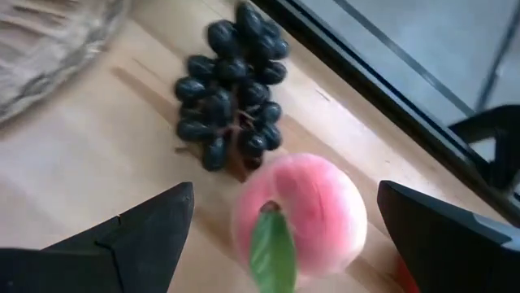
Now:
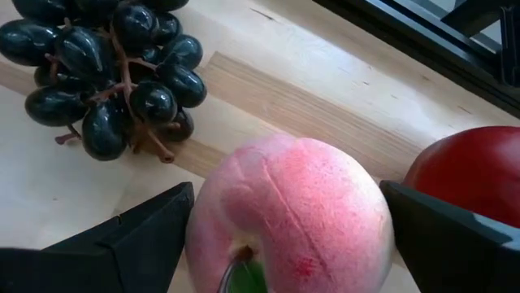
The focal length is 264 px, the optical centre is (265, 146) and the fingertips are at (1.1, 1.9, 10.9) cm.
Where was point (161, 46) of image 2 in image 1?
[257, 106]
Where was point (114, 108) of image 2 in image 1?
[225, 140]
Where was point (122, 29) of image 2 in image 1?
[244, 95]
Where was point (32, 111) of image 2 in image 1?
[178, 132]
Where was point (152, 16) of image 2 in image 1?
[263, 90]
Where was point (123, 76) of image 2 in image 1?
[233, 121]
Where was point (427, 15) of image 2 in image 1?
[437, 121]
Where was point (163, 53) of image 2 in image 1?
[259, 111]
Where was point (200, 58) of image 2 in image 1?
[278, 118]
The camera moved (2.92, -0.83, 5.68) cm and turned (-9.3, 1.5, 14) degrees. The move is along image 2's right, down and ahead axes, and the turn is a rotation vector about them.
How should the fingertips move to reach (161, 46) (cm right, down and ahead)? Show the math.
In image 1: (257, 106)
Lens distortion: small
Corrected for the turn = (257, 106) rotated by (9.3, -1.5, -14) degrees = (235, 65)
Disparity in x = 235 - 161 = 74 px
Pixels from centre = 235 - 265 = -30 px
Depth = (focal length * move right - pixels from centre * move ahead) / disparity = (264 * 2.92 - (-30) * 5.68) / 74 = (770.88 - (-170.4)) / 74 = 941.28 / 74 = 12.7 cm
Right of the camera = (x - centre x) * depth / focal length = (161 - 265) * 12.7 / 264 = -5.0 cm
Down from the camera = (y - centre y) * depth / focal length = (46 - 146) * 12.7 / 264 = -4.8 cm
Offset = (right, down, depth) - fingertips = (-5.0, -4.8, 12.7) - (1.1, 1.9, 10.9) = (-6.1, -6.7, 1.8) cm
Between the fingers? no
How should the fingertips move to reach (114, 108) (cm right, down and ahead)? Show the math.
In image 1: (225, 140)
Lens distortion: small
Corrected for the turn = (225, 140) rotated by (9.3, -1.5, -14) degrees = (212, 108)
Disparity in x = 212 - 114 = 98 px
Pixels from centre = 212 - 265 = -53 px
Depth = (focal length * move right - pixels from centre * move ahead) / disparity = (264 * 2.92 - (-53) * 5.68) / 98 = (770.88 - (-301.04)) / 98 = 1071.92 / 98 = 10.9 cm
Right of the camera = (x - centre x) * depth / focal length = (114 - 265) * 10.9 / 264 = -6.2 cm
Down from the camera = (y - centre y) * depth / focal length = (108 - 146) * 10.9 / 264 = -1.6 cm
Offset = (right, down, depth) - fingertips = (-6.2, -1.6, 10.9) - (1.1, 1.9, 10.9) = (-7.3, -3.5, 0.0) cm
Between the fingers? no
